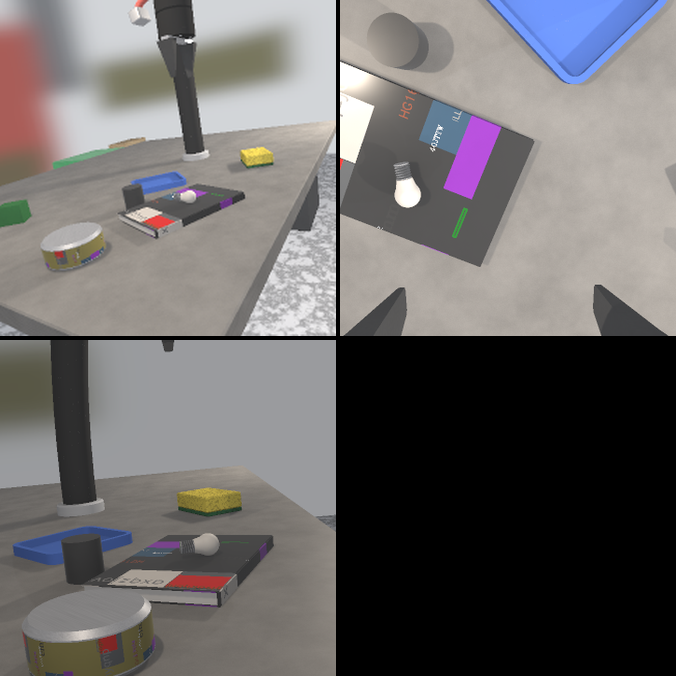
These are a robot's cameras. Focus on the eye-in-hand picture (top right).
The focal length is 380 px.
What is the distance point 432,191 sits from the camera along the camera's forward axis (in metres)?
0.34

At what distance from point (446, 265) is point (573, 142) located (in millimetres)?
174

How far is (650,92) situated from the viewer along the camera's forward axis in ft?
1.13

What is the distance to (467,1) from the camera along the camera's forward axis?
0.33 m

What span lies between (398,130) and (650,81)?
23.0cm

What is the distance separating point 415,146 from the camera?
336 millimetres

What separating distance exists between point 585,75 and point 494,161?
0.354 ft

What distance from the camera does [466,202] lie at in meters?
0.35

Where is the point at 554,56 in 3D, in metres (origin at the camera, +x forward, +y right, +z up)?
(0.334, 0.040, 0.098)

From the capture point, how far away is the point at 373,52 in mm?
290

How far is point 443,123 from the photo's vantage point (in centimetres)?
33.3

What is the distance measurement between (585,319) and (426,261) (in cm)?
17.4

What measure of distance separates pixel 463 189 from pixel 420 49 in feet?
0.42

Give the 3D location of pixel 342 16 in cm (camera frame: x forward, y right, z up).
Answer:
(32.4, -14.5, 13.2)

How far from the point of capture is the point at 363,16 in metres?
0.33

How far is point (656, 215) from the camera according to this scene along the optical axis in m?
0.37

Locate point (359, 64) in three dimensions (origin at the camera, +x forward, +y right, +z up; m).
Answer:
(0.333, -0.134, 0.093)
